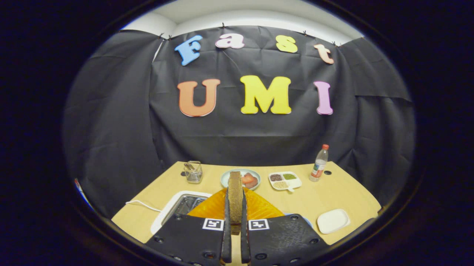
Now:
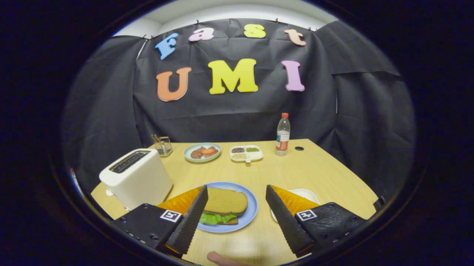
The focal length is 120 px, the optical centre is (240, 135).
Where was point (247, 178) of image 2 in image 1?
[294, 207]
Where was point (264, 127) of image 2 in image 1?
[294, 150]
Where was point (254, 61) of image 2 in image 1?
[288, 80]
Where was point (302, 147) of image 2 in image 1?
[330, 171]
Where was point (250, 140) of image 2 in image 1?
[281, 164]
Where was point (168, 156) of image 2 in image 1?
[200, 183]
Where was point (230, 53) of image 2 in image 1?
[264, 67]
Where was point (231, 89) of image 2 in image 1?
[264, 110]
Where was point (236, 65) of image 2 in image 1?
[270, 83]
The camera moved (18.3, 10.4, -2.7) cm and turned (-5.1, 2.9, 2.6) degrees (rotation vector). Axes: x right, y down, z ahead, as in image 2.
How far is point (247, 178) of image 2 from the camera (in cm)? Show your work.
In image 1: (294, 207)
Lens distortion: too large to triangulate
Depth: about 41.5 cm
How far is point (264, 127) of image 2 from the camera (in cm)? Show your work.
In image 1: (294, 150)
Lens distortion: too large to triangulate
Depth: about 87.9 cm
